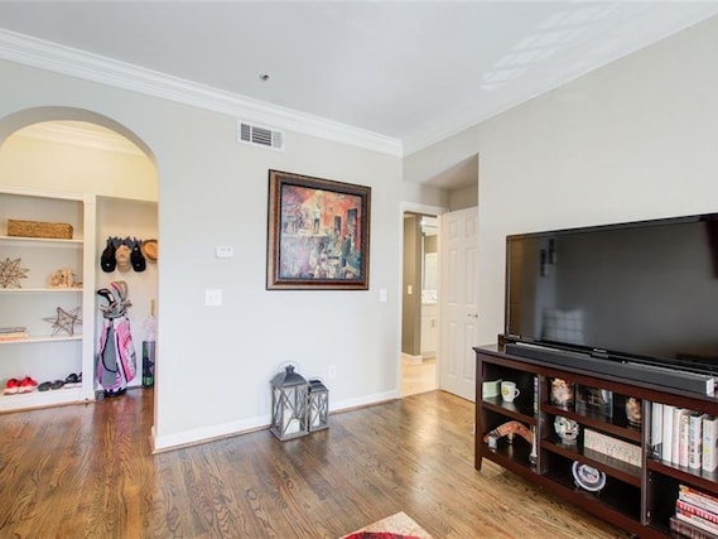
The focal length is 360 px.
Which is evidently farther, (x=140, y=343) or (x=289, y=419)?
(x=140, y=343)

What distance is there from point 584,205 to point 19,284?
505 cm

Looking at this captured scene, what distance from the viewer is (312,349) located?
341 cm

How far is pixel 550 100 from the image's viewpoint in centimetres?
252

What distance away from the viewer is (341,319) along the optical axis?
11.7 ft

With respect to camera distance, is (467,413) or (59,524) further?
(467,413)

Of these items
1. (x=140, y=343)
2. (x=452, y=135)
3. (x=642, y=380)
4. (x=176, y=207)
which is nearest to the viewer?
(x=642, y=380)

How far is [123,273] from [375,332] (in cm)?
297

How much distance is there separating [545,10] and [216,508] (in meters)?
3.33

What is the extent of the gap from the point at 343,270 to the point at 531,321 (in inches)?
71.7

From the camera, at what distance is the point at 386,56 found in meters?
2.39

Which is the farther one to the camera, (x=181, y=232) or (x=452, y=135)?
(x=452, y=135)

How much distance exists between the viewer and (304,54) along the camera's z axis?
2401mm

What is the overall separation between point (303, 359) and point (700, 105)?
10.6 feet

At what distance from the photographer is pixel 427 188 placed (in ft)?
13.5

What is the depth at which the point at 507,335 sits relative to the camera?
2.43 metres

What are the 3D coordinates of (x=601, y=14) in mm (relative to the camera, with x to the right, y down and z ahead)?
(1356, -1425, 1977)

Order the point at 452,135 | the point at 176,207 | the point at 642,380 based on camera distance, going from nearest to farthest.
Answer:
the point at 642,380
the point at 176,207
the point at 452,135

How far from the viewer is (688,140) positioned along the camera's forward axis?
1864mm

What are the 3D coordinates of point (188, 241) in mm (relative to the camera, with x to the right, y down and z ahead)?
(-1329, -216, 2828)

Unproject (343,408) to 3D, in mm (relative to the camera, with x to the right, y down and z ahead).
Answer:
(-147, 1377, 3554)

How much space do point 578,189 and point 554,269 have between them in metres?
0.63

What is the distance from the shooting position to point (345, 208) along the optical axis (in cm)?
356
